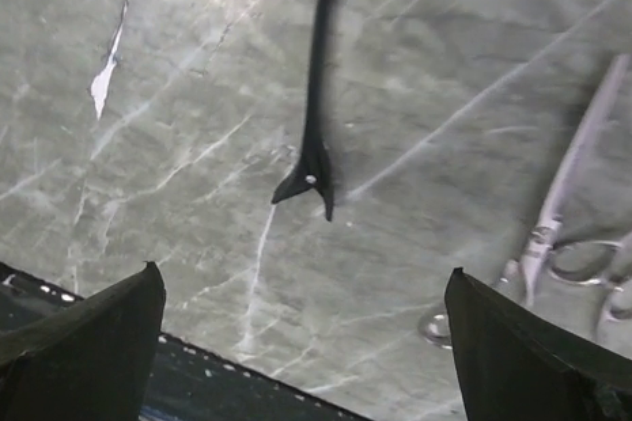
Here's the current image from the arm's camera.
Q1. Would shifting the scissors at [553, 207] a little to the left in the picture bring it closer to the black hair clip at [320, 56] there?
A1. yes

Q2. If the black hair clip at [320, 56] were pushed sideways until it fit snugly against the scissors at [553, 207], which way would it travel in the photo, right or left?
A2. right

